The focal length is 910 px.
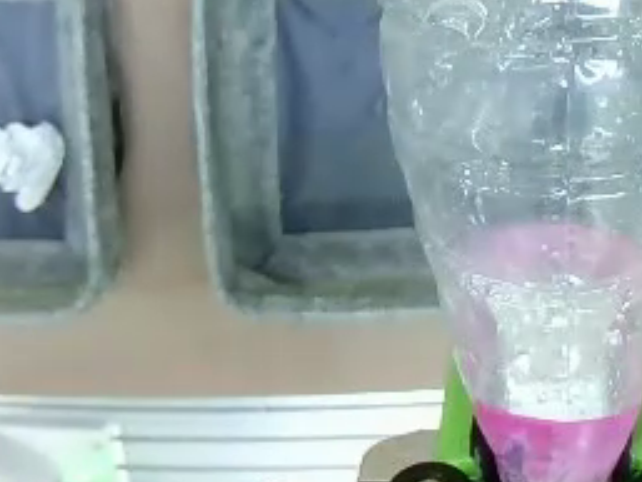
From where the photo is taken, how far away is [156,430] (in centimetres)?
80.8

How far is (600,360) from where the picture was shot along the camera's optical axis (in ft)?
0.343

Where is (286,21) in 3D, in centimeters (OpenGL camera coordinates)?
(-2.4, 13.7, -56.1)

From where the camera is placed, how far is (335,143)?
1.915ft

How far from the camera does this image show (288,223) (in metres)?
0.600

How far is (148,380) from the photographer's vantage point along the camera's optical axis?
2.104 feet

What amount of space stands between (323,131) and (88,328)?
0.219 m

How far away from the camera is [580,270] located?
101 mm

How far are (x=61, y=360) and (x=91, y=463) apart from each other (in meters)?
0.211

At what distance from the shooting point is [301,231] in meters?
0.601

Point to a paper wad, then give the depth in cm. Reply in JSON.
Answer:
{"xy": [16, 158], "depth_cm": 55.6}

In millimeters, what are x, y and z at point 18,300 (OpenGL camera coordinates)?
(-195, -41, -564)

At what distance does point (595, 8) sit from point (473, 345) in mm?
44

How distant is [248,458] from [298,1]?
1.422ft

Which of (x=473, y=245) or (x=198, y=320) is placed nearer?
(x=473, y=245)

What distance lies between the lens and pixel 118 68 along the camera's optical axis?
0.581 meters

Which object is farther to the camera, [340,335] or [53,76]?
[340,335]

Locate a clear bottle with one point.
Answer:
(558, 86)
